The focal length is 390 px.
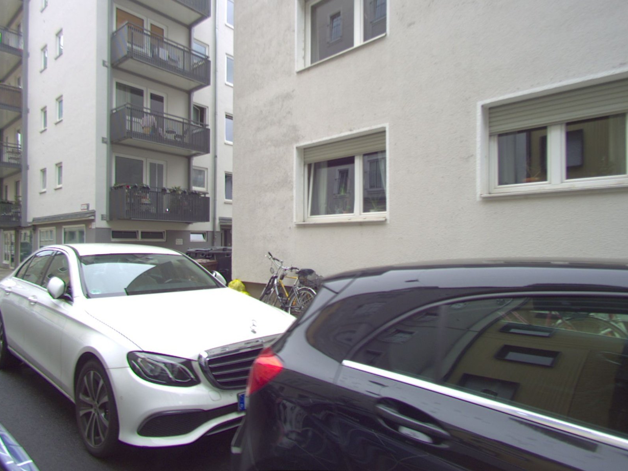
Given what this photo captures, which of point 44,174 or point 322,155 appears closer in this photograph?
point 322,155

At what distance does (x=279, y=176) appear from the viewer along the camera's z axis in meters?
7.67

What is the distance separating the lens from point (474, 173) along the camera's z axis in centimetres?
522

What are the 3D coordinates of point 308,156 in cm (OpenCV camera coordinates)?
(-11, -146, 743)

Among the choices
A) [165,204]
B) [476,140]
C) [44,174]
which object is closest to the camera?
[476,140]

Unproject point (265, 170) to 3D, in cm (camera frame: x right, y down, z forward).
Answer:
(-99, -129, 793)

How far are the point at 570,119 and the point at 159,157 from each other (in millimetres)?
14581

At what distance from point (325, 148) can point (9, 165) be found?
18981 millimetres

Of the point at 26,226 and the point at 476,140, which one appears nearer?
the point at 476,140

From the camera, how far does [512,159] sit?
213 inches

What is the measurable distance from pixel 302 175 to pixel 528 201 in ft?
13.0

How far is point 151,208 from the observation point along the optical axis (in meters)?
14.0

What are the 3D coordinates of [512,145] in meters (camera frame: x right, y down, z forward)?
(2.70, -1.19, 5.40)

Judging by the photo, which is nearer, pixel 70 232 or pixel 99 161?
pixel 99 161

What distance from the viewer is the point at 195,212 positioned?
15.4m

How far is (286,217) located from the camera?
24.7ft

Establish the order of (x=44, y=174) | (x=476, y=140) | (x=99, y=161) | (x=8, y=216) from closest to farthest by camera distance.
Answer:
(x=476, y=140) < (x=99, y=161) < (x=44, y=174) < (x=8, y=216)

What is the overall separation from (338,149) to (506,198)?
2.97 metres

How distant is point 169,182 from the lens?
53.0ft

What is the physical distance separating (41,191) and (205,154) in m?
8.55

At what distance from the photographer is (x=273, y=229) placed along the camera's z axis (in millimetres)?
7757

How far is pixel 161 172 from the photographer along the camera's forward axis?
1591 centimetres

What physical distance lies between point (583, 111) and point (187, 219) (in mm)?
13274
